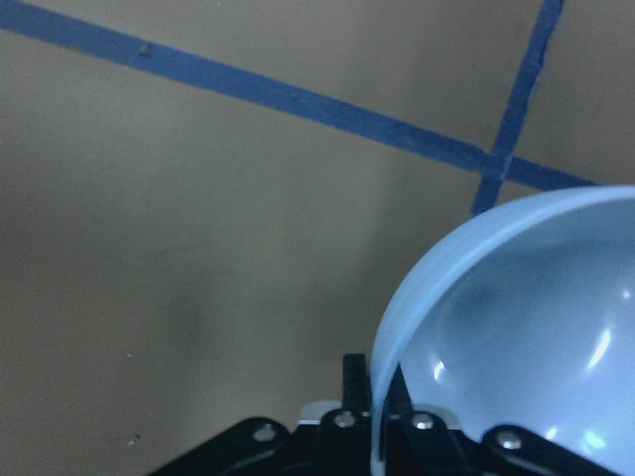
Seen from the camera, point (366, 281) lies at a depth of 8 inches.
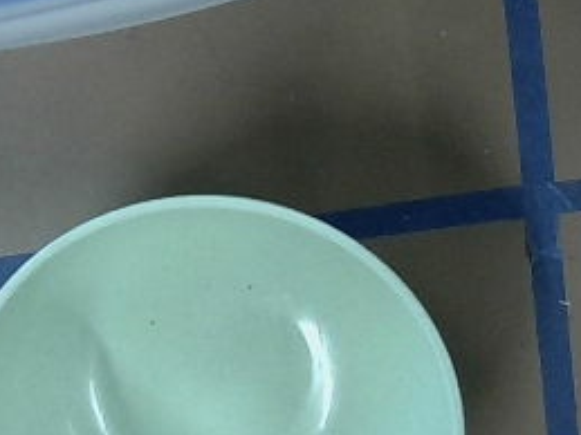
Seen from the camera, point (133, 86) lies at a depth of 12 inches.
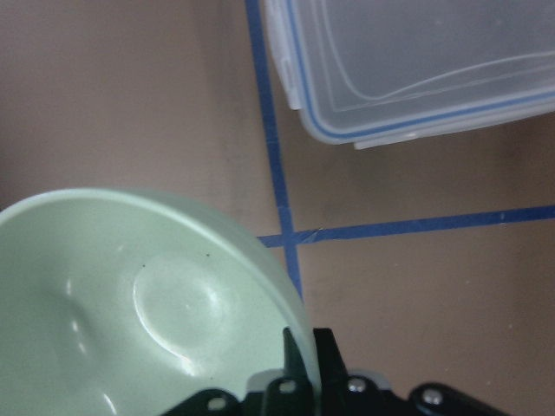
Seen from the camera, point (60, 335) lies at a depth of 7 inches.
